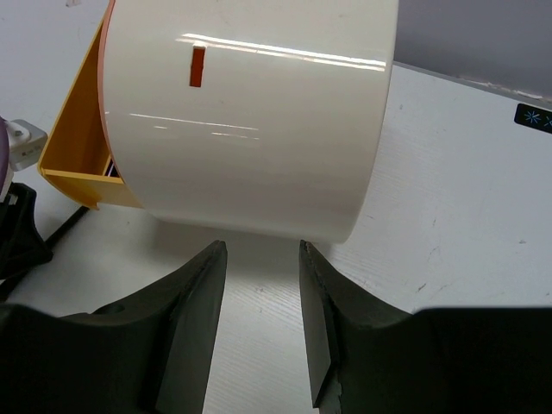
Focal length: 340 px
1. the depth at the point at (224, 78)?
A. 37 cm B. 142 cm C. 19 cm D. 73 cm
C.
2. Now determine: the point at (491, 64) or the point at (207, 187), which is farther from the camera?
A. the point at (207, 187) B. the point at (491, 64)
B.
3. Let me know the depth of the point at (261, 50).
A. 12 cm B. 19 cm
B.
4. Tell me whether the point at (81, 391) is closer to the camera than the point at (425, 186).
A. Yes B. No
A.
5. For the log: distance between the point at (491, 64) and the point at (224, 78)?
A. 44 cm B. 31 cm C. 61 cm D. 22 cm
A.
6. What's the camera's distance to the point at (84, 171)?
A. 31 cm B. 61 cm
A.
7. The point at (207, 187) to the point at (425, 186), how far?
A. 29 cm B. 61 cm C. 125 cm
A.
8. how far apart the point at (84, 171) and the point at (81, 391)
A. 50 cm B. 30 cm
B.
